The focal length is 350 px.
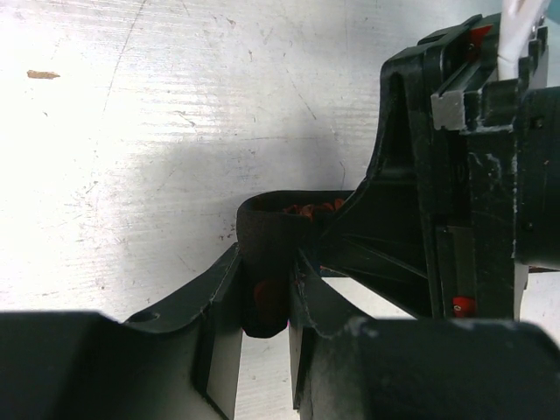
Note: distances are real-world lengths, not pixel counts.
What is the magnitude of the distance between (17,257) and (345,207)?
6.09 inches

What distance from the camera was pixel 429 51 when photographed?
87 millimetres

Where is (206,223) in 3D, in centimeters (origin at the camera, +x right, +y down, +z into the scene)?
(-3.8, 0.5, 18.4)

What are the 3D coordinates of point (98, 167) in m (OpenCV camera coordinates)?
(-0.087, -0.022, 0.165)

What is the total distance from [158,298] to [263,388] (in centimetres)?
8.7

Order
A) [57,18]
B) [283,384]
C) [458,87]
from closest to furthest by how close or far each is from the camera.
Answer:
[458,87] < [57,18] < [283,384]

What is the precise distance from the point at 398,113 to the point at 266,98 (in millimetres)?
95

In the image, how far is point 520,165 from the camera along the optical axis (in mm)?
83

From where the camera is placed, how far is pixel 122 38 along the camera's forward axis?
0.520 feet

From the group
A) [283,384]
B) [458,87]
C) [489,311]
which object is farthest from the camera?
[283,384]

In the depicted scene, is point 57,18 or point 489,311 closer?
point 489,311

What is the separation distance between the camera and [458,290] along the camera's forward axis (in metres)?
0.11

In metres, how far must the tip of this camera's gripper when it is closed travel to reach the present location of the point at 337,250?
0.04

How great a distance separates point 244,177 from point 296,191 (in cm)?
2.9

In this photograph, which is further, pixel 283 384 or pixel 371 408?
pixel 283 384

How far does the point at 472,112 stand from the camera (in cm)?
7.4

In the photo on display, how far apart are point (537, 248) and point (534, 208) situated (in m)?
0.01

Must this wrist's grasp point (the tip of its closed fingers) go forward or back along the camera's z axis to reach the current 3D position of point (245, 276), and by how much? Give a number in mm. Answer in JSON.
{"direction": "back", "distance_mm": 24}

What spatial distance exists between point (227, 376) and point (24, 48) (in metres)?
0.16

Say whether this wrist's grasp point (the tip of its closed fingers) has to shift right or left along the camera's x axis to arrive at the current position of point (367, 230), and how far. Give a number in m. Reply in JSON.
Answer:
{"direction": "right", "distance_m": 0.043}

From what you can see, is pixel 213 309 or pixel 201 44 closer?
pixel 213 309

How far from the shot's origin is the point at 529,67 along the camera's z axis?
0.270 ft

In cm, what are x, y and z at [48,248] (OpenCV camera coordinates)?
(-11.1, 1.6, 16.4)

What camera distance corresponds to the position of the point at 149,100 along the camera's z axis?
0.17 meters

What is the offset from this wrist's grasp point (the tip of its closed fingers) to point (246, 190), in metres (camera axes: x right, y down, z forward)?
(-0.012, -0.030, 0.038)

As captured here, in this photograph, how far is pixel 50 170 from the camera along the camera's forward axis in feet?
0.52

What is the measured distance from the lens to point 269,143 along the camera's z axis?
186 millimetres
